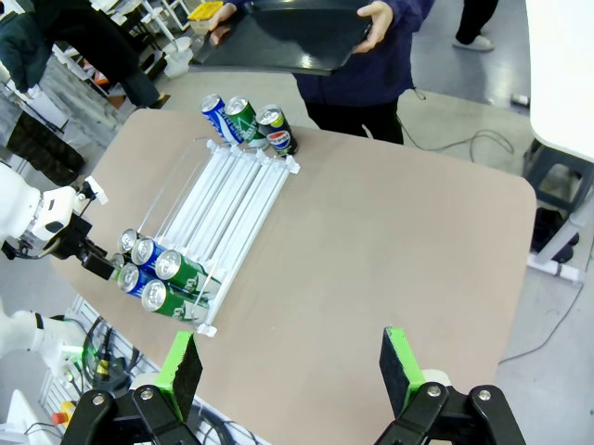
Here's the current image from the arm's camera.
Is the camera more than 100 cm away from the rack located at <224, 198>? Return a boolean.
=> false
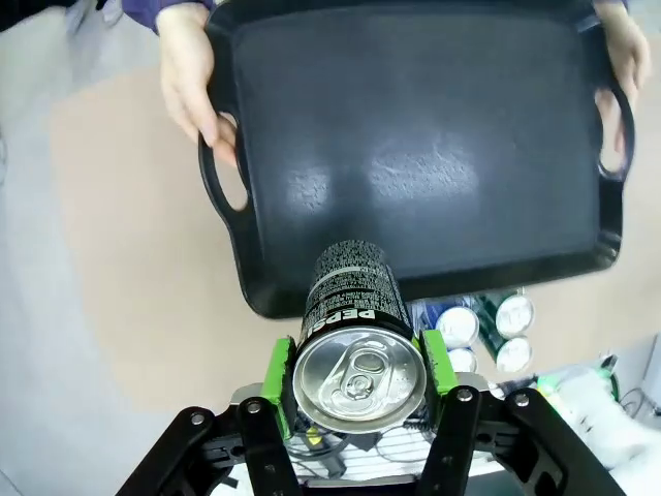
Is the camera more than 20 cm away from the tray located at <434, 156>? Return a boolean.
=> true
